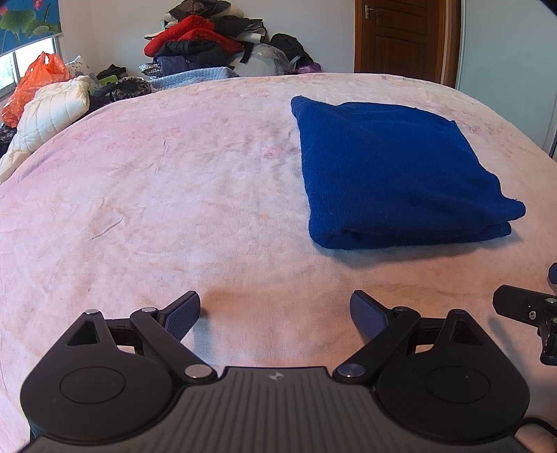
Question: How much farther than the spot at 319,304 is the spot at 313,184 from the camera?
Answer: Just about 1.8 in.

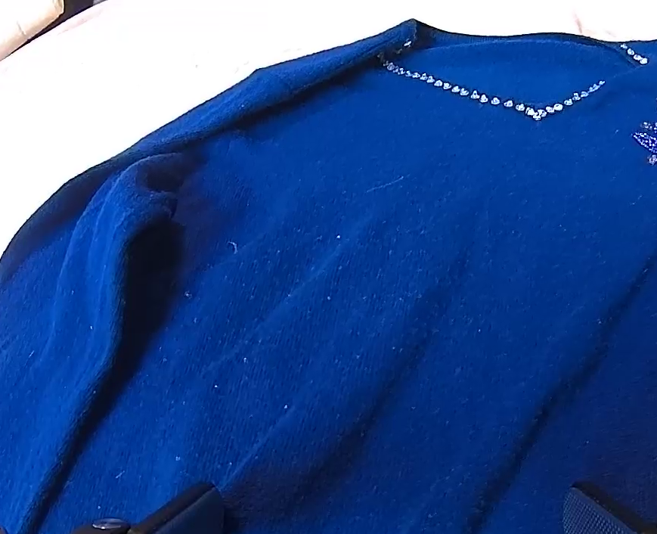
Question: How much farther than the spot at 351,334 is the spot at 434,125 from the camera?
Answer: Just about 3.9 in.

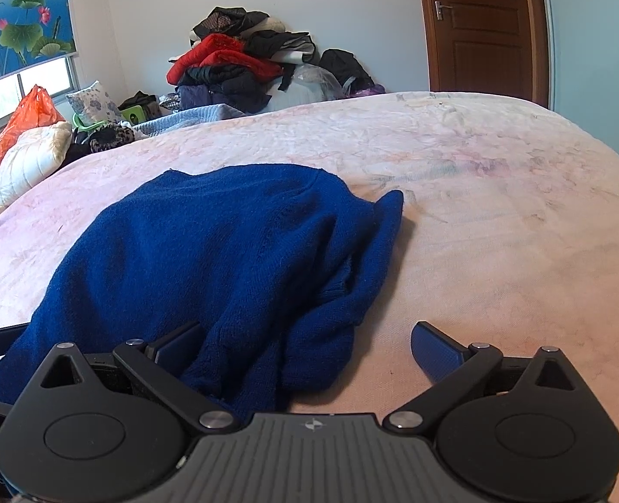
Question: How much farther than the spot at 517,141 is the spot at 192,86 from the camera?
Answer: Just about 49.6 in.

